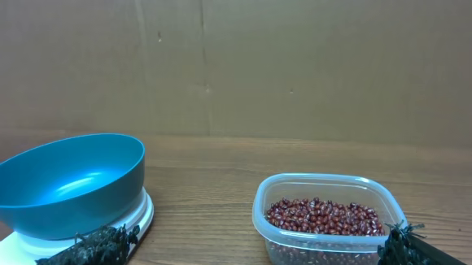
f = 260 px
Q: Left or right: which way must the jaws travel to line up with the round blue bowl at <71, 181>?
A: Left
Q: How far ahead along the tool axis is the round blue bowl at <71, 181> from the TCP? Round it. Spell it out.
A: Twenty-five centimetres
Q: Work out how far the gripper fingertips are from the white scale at <24, 249>. Round it. Spell it out.
A: Thirty-three centimetres
